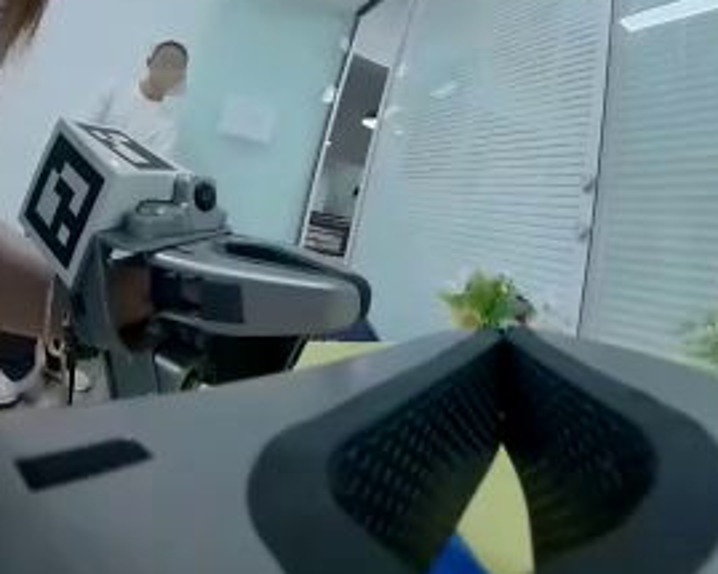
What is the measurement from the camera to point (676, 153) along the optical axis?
493mm

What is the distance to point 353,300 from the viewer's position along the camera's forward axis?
0.198 metres

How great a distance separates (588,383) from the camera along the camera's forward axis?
79 millimetres

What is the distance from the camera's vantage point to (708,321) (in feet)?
1.403

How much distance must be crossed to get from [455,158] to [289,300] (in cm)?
99.7

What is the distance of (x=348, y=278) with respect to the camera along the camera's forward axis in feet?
0.666

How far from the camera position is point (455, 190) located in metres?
1.068

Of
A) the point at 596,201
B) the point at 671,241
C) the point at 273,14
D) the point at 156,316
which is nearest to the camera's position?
the point at 156,316

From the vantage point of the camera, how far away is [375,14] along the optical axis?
213.1 cm

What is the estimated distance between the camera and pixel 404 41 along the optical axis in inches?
60.05

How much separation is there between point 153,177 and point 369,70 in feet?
8.542

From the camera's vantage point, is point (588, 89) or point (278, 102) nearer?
point (588, 89)

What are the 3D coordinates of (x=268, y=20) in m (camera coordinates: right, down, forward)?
(-0.661, -1.542, 2.181)

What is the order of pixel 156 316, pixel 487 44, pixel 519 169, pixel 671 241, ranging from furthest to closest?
pixel 487 44 > pixel 519 169 > pixel 671 241 > pixel 156 316

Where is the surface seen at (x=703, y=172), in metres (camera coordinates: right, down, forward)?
(0.519, -0.140, 0.453)

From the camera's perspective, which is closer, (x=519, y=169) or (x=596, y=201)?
(x=596, y=201)

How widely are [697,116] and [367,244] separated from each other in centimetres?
122.3

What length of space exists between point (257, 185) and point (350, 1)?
1353mm

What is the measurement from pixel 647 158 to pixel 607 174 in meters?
0.088

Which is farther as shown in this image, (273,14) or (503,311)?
(273,14)

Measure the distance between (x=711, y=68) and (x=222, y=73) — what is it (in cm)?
242.9

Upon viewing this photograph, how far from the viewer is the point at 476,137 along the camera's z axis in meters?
1.002

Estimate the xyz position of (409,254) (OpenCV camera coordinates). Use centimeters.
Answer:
(15.2, -9.4, 126.2)
